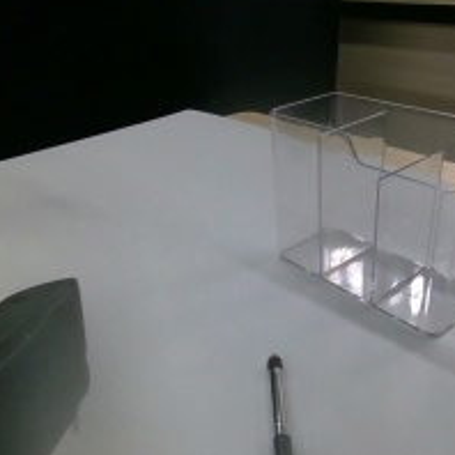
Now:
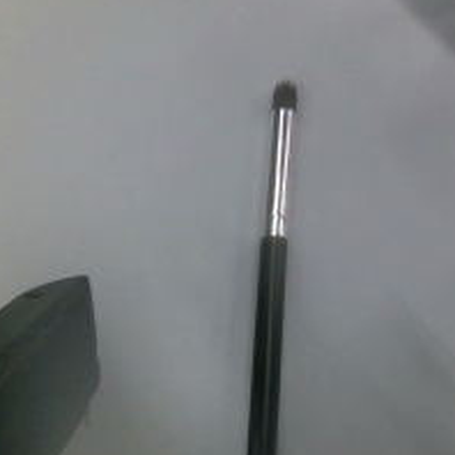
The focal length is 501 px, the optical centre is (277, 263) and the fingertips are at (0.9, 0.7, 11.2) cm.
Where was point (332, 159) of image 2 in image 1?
[310, 392]
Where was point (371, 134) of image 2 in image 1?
[331, 375]
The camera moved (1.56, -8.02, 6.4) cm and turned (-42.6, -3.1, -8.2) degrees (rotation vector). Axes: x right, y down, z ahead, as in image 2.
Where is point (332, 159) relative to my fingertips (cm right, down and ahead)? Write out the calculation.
In image 1: (310, 392)
Lens distortion: small
Corrected for the turn = (310, 392) rotated by (42.6, 3.1, 8.2) degrees = (352, 2)
Shift in y = 2 - 159 = -157 px
Pixels from centre = 2 - 263 = -261 px
Depth = (focal length × move down - pixels from centre × move ahead) / shift = (501 × (-8.02) - (-261) × 6.4) / (-157) = (-4018.02 - (-1670.4)) / (-157) = -2347.62 / (-157) = 15.0 cm
Right of the camera = (x - centre x) × depth / focal length = (332 - 277) × 15.0 / 501 = 1.6 cm
Down from the camera = (y - centre y) × depth / focal length = (159 - 263) × 15.0 / 501 = -3.1 cm
Offset = (right, down, depth) - fingertips = (1.6, -3.1, 15.0) - (0.9, 0.7, 11.2) = (0.7, -3.8, 3.8) cm
Is that point where the fingertips would close? no
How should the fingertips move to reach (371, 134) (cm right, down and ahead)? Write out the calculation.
In image 1: (331, 375)
Lens distortion: small
Corrected for the turn = (331, 375) rotated by (42.6, 3.1, 8.2) degrees = (380, -15)
Shift in y = -15 - 134 = -149 px
Pixels from centre = -15 - 263 = -278 px
Depth = (focal length × move down - pixels from centre × move ahead) / shift = (501 × (-8.02) - (-278) × 6.4) / (-149) = (-4018.02 - (-1779.2)) / (-149) = -2238.82 / (-149) = 15.0 cm
Right of the camera = (x - centre x) × depth / focal length = (371 - 277) × 15.0 / 501 = 2.8 cm
Down from the camera = (y - centre y) × depth / focal length = (134 - 263) × 15.0 / 501 = -3.9 cm
Offset = (right, down, depth) - fingertips = (2.8, -3.9, 15.0) - (0.9, 0.7, 11.2) = (1.9, -4.6, 3.8) cm
Is that point where the fingertips would close? no
